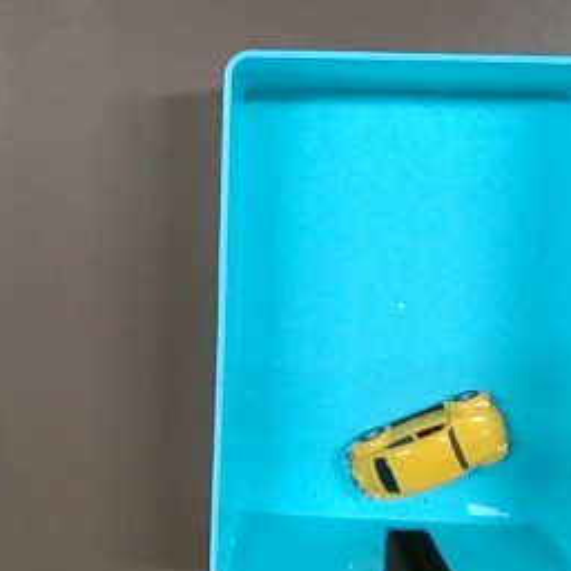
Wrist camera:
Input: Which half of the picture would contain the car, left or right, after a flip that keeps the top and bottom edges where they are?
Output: left
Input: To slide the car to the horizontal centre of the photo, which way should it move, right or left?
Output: left
